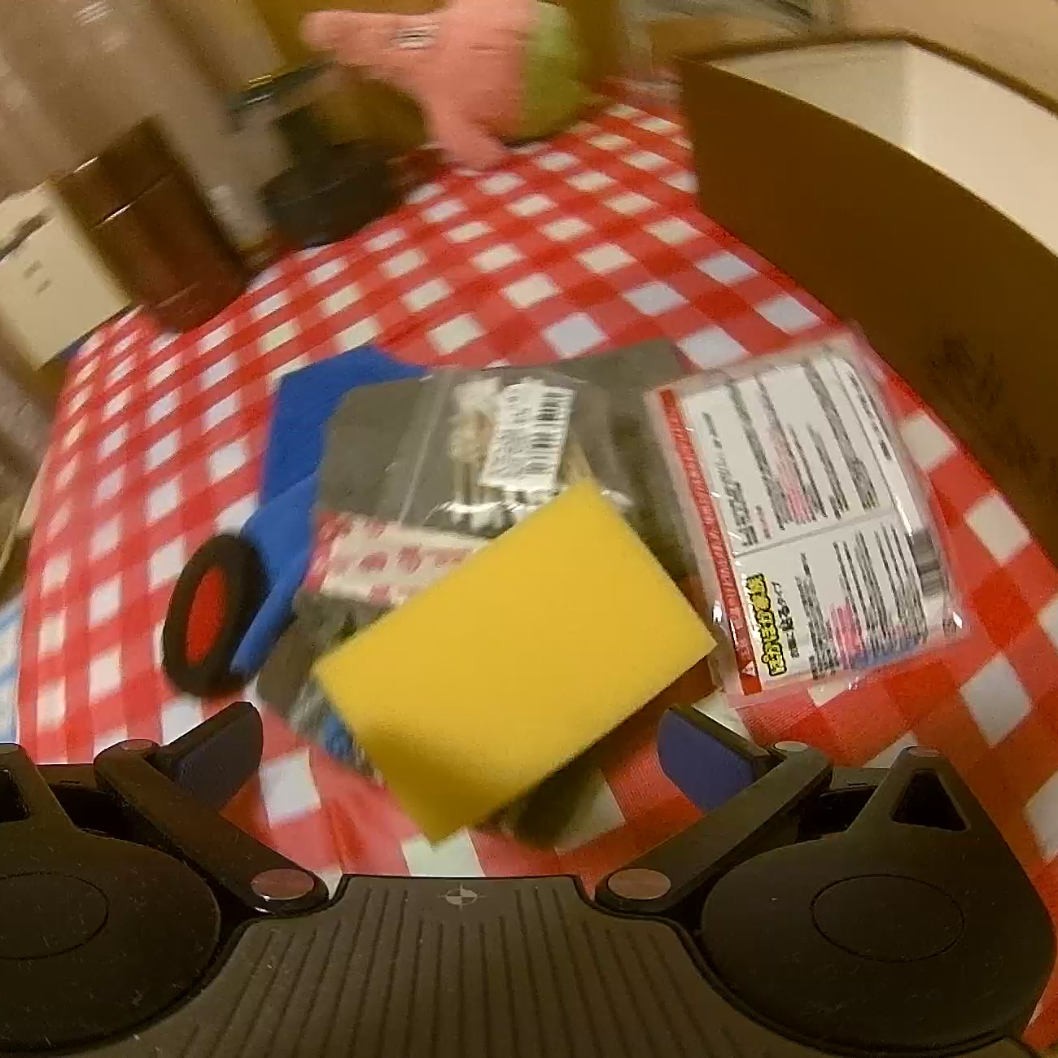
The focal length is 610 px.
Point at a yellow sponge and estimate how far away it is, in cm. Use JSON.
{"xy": [513, 662], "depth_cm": 17.8}
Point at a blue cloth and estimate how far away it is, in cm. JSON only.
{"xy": [309, 395], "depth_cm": 32.3}
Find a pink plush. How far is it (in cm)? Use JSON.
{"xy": [459, 56], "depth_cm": 37.4}
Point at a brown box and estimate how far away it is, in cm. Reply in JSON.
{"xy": [776, 152], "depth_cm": 22.5}
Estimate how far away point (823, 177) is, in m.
0.204
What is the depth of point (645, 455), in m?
0.238
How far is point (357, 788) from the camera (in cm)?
23.0
